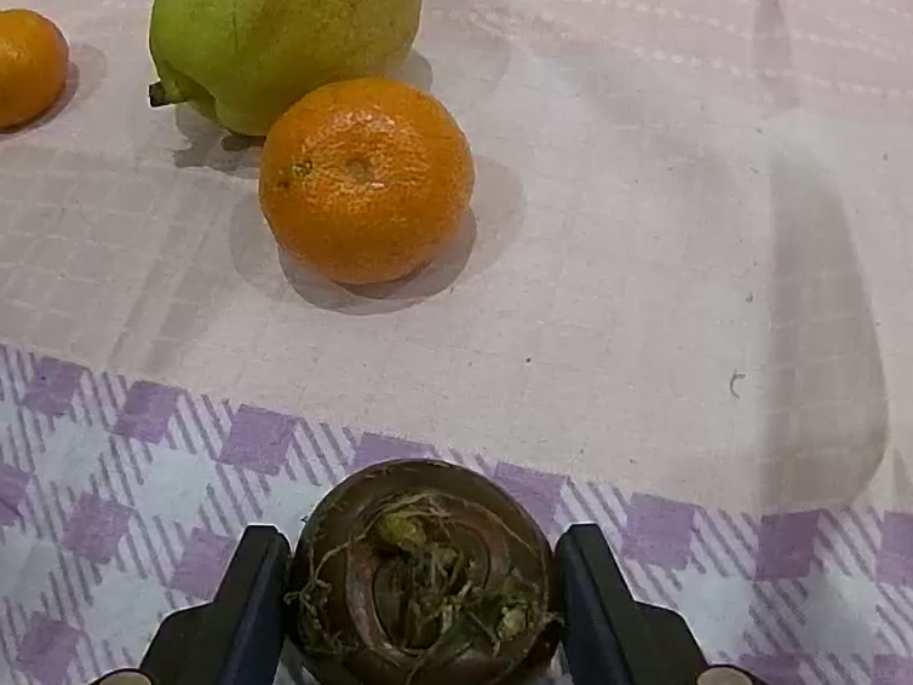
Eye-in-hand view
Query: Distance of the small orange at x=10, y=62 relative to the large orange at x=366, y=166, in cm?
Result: It comes to 12.4 cm.
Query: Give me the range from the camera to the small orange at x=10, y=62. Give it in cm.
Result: 17.5 cm.
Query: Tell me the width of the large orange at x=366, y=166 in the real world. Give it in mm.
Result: Looks like 40 mm.
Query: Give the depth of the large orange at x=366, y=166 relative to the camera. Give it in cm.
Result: The large orange at x=366, y=166 sits about 13.1 cm away.
